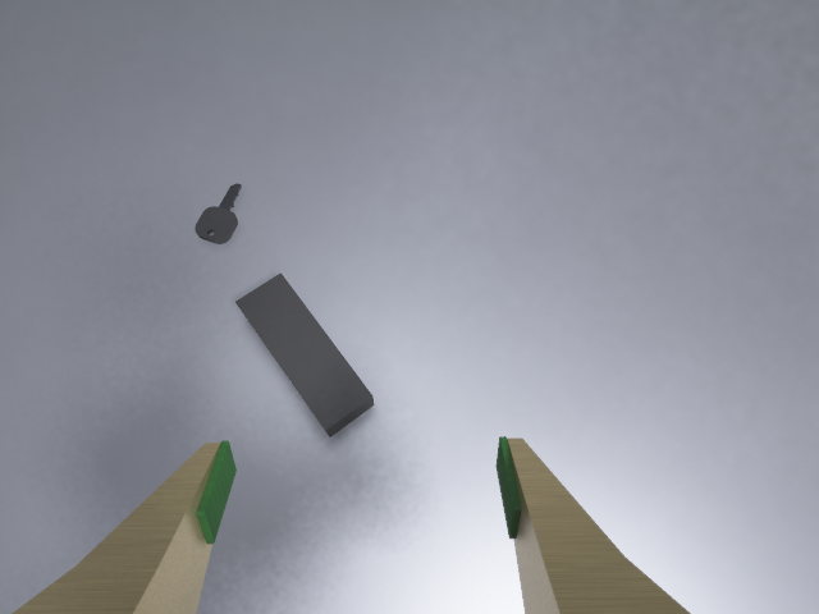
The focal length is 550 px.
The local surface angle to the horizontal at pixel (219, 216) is 0 deg.
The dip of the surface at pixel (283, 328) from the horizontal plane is 0 deg.
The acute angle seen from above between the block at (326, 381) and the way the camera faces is 42 deg.
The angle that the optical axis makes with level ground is 68 deg.
